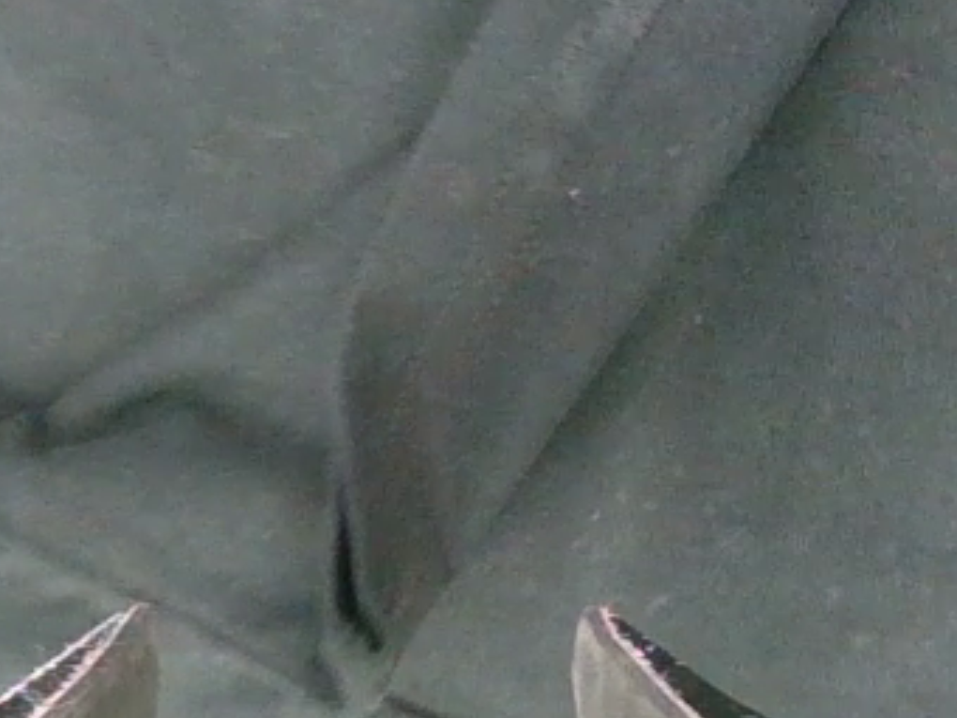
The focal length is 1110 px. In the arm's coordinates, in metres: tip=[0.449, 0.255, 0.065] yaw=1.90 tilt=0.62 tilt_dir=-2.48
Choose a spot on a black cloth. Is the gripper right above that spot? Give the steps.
Black cloth: at (378, 246)
Spot straight below the gripper: (425, 535)
Offset right in the picture ~ -0.008 m
Offset up in the picture ~ 0.049 m
Picture right, in the arm's axes = (cos(yaw), sin(yaw)) = (cos(1.90), sin(1.90)) = (-0.323, 0.946)
Picture up, in the arm's axes = (-sin(yaw), cos(yaw)) = (-0.946, -0.323)
Move = offset right * picture right + offset up * picture up = -0.008 * (-0.323, 0.946) + 0.049 * (-0.946, -0.323) = (-0.044, -0.023) m
New position = tip + move = (0.449, 0.255) + (-0.044, -0.023) = (0.405, 0.232) m
Distance to move = sqrt((-0.044)**2 + (-0.023)**2) = 0.050 m
Lined up (within 0.02 m)? 0.050 >= 0.02, so no
